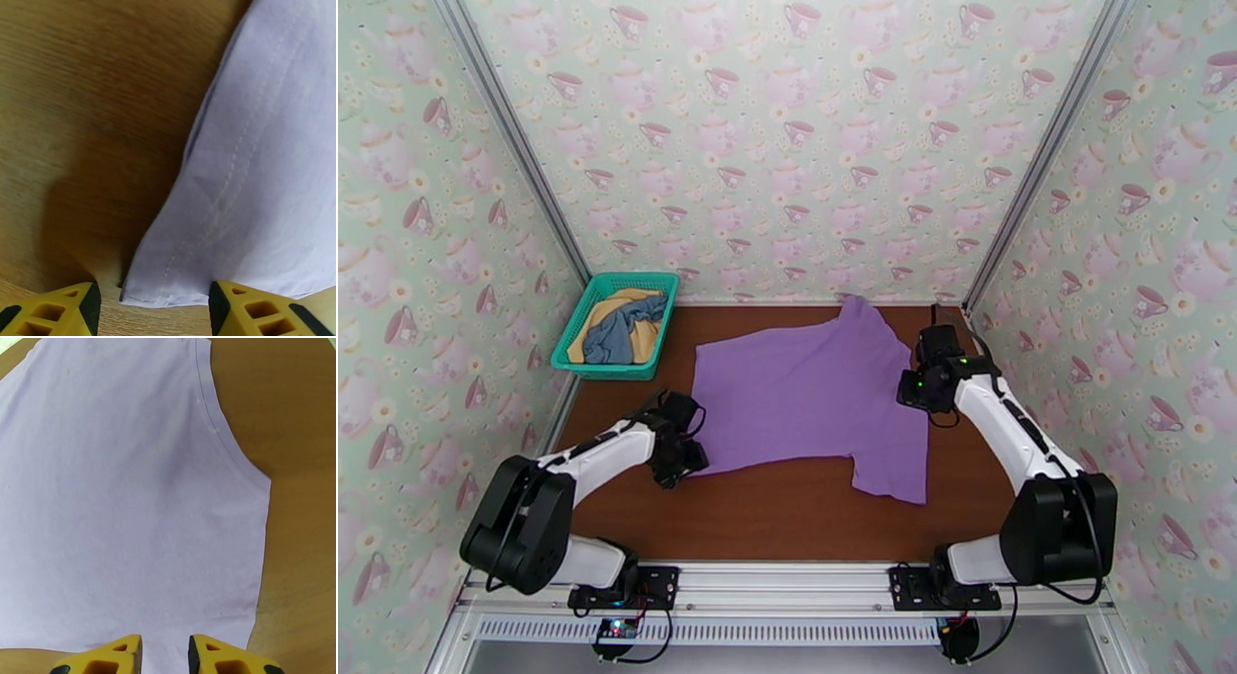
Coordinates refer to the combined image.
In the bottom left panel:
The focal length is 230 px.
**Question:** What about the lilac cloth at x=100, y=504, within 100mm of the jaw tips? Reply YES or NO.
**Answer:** NO.

